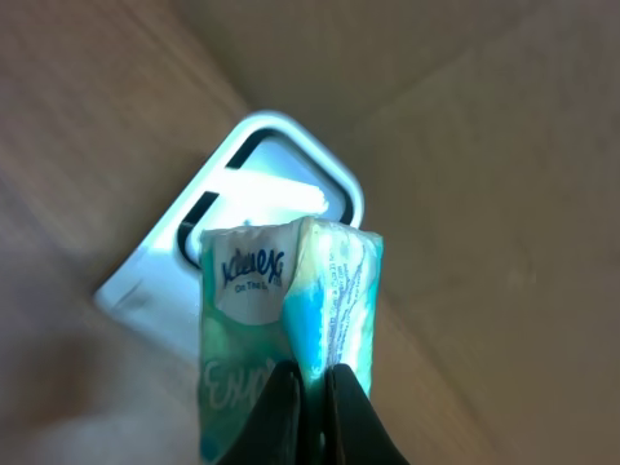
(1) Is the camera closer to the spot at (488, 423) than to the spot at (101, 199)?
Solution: no
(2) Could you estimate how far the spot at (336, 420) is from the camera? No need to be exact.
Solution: approx. 0.07 m
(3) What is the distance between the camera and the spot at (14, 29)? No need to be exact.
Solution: approx. 0.24 m
